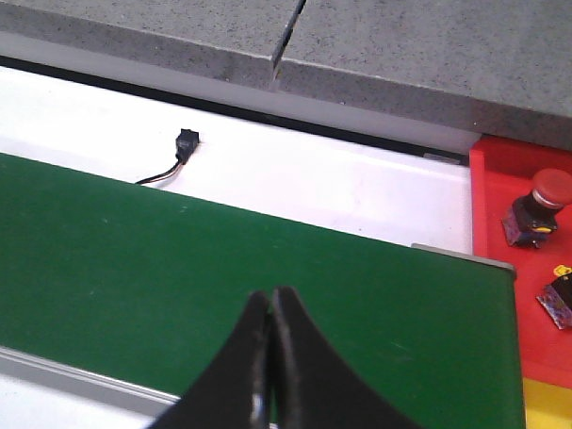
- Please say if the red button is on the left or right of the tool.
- Right
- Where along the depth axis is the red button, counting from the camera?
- Around 39.2 centimetres
